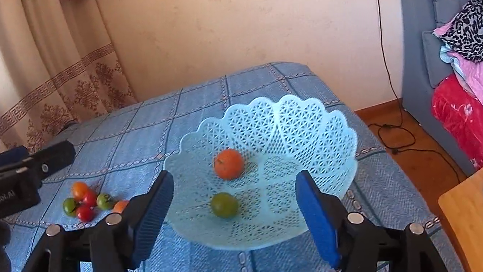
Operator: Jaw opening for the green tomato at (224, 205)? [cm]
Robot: 3.3cm
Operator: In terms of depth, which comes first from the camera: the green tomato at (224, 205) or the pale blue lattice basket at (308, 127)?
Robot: the green tomato
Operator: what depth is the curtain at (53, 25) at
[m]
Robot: 0.619m
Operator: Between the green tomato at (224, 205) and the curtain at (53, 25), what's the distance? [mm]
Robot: 931mm
